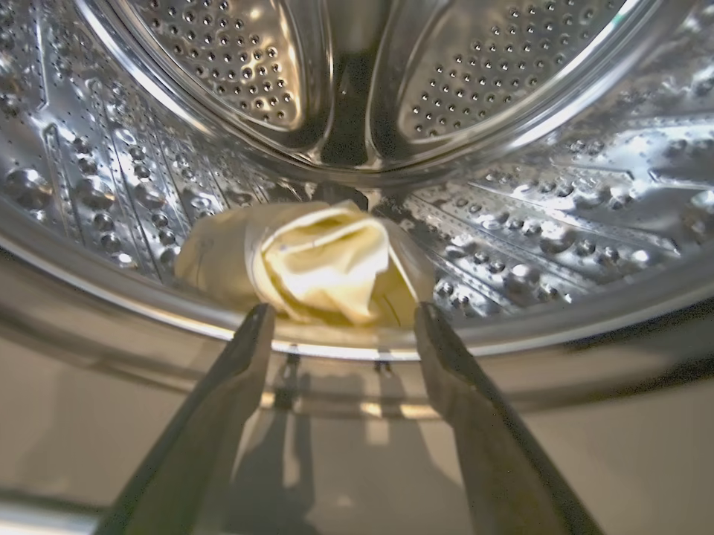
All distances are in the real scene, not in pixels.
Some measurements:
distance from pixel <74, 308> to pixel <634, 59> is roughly 0.388 m
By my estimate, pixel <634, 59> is 0.264 m from the camera.
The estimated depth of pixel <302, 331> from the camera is 0.148 m.
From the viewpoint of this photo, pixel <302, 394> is 0.146 m away.
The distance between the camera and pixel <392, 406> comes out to 0.149 m.
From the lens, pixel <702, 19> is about 0.227 m away.
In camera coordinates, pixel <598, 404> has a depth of 0.129 m.
